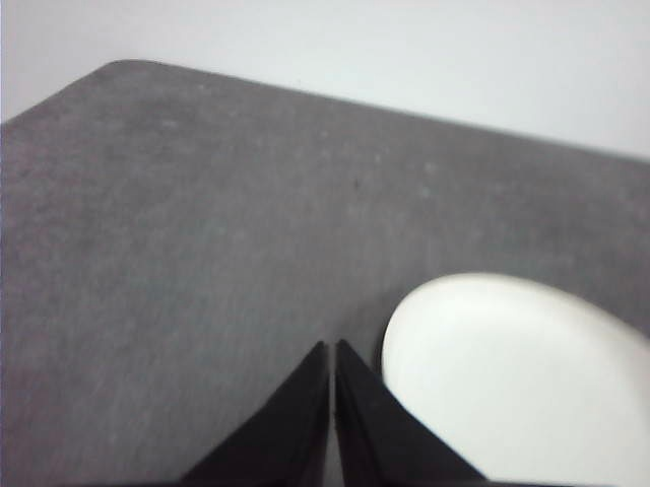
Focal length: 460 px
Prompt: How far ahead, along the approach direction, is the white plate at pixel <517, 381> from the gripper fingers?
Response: 144 millimeters

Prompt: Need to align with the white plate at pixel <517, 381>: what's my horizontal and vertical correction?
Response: right by 118 millimeters; down by 118 millimeters

